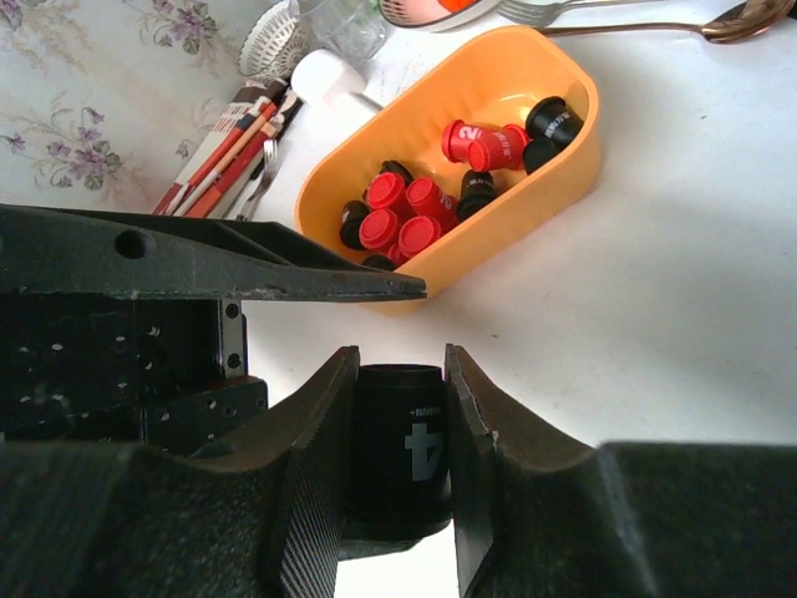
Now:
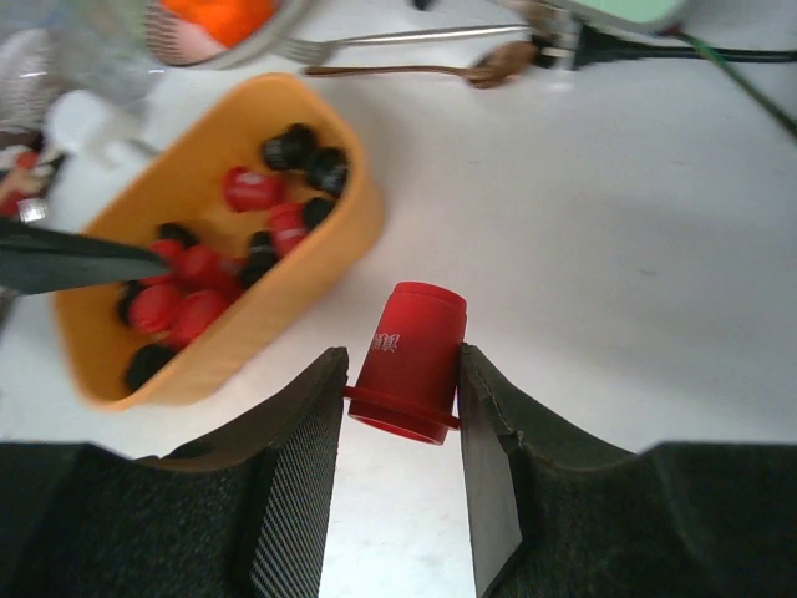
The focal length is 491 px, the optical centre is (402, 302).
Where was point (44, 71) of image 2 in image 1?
[294, 34]
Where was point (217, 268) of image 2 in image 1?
[437, 199]
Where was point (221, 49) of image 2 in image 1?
[445, 13]
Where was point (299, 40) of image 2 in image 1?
[521, 3]
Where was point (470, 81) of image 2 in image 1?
[709, 36]
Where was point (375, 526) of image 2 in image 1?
hidden
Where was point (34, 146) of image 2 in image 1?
[275, 99]
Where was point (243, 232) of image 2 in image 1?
[458, 174]
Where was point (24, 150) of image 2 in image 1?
[267, 101]
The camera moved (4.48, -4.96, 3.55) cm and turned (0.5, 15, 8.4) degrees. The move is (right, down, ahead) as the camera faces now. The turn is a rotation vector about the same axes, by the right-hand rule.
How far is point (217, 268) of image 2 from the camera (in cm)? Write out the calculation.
Match in image 1: (437, 199)
Lens distortion: small
With the camera's turn undone = (437, 199) rotated by (-0.5, -15, -8.4) degrees = (292, 207)
Shift in x = 292 − 217 = 75 px
Pixels from centre = 292 − 402 = -110 px
Depth = (focal length × move right − pixels from centre × move ahead) ÷ shift = (491 × 4.48 − (-110) × 3.55) ÷ 75 = (2199.68 − (-390.5)) ÷ 75 = 2590.18 ÷ 75 = 34.5 cm
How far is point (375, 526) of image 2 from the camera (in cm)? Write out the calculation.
Match in image 1: hidden, so can't triangulate
Estimated depth ≈ 28.1 cm
